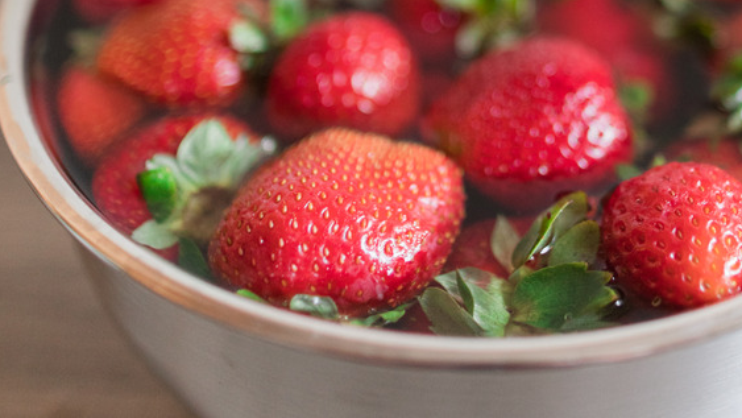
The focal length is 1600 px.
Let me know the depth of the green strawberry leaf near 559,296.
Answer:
0.254 metres
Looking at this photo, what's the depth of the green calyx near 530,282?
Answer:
0.254 metres
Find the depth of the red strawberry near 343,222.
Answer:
0.263 metres
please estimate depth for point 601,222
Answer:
0.269 metres
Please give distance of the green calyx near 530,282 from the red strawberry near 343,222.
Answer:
0.033 metres
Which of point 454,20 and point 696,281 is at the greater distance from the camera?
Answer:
point 454,20
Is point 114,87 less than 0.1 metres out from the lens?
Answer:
no
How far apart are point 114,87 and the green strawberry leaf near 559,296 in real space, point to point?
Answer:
0.102 metres
